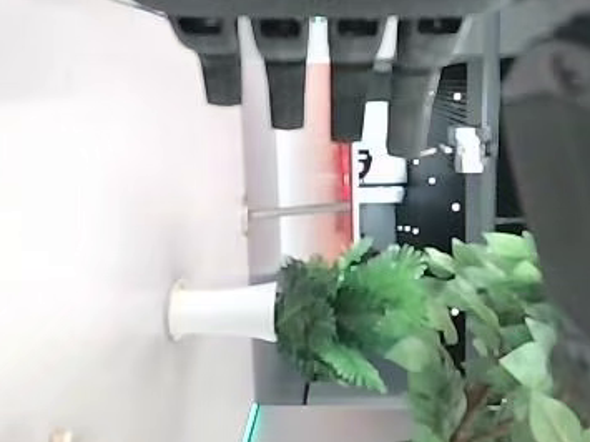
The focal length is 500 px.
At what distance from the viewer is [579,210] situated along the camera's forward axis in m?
0.07

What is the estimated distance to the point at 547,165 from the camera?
70 millimetres

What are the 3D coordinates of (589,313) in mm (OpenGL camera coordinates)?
(45, -14, -77)

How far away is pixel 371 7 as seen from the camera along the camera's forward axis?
0.225 feet

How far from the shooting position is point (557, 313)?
0.279 feet

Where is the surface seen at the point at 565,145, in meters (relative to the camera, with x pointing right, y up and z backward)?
(0.037, 0.010, -0.066)

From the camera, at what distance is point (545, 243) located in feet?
0.26

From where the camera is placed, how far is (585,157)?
0.212 feet

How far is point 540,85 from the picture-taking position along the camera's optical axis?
6.5cm

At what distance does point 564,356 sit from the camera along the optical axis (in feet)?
0.29

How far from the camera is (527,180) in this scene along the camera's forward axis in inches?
2.97
